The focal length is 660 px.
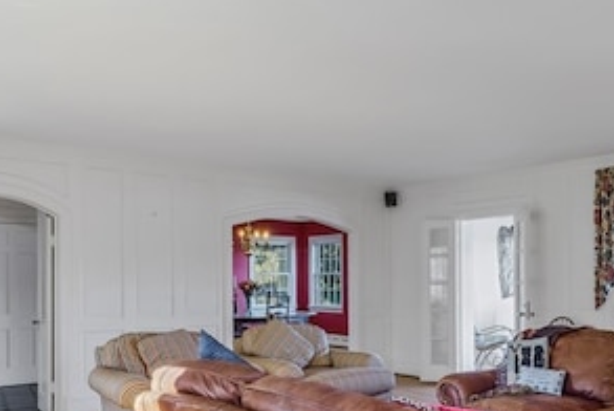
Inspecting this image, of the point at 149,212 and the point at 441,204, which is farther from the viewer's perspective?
the point at 441,204

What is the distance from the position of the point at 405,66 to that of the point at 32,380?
22.3ft

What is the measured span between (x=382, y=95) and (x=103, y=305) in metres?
3.60

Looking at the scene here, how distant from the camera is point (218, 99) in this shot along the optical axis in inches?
192

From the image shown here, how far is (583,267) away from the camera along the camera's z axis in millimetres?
6685

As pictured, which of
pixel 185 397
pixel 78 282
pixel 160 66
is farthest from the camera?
pixel 78 282

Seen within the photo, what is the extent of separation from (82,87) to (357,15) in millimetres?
2164

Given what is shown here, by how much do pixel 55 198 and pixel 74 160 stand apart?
405mm

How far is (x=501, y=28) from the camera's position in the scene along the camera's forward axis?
3414 mm

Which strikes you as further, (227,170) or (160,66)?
(227,170)

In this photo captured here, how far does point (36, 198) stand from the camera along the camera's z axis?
6.38 metres

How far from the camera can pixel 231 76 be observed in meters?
4.33

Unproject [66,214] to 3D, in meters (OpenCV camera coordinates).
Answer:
(-2.23, 0.12, 6.49)

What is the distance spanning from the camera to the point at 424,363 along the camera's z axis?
8242mm

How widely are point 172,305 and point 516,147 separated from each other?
3844 mm

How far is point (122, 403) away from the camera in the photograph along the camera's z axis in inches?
165

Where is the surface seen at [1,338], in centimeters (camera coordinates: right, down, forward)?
(-375, 168, 844)

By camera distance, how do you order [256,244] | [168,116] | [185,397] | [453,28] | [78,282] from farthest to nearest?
[256,244], [78,282], [168,116], [453,28], [185,397]

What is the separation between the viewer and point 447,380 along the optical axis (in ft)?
14.4

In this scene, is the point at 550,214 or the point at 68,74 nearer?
the point at 68,74

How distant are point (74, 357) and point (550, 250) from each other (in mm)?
5014

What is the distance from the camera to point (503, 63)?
395 centimetres

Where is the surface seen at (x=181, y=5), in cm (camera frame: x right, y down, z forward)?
(-57, -91, 329)
